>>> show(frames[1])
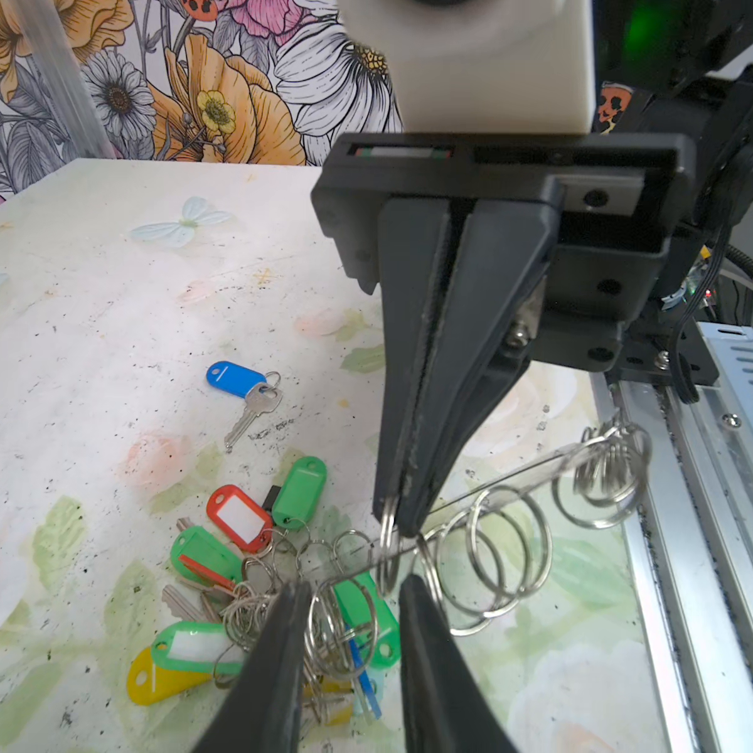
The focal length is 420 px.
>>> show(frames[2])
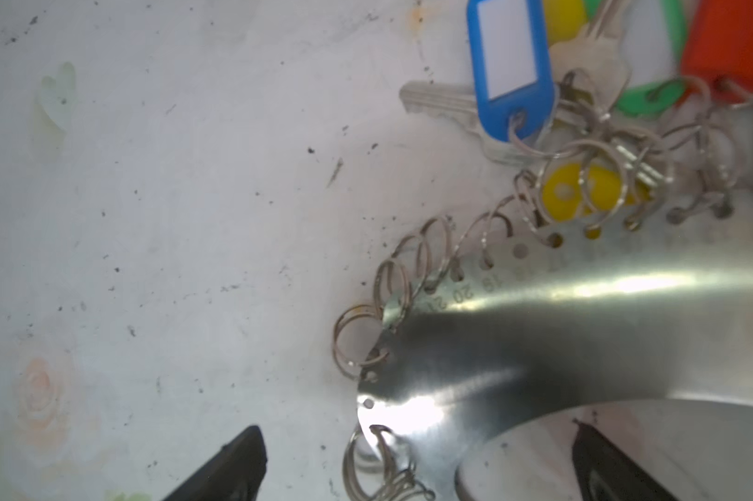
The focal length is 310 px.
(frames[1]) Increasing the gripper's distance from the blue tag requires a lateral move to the right.
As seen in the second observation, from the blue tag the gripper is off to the left.
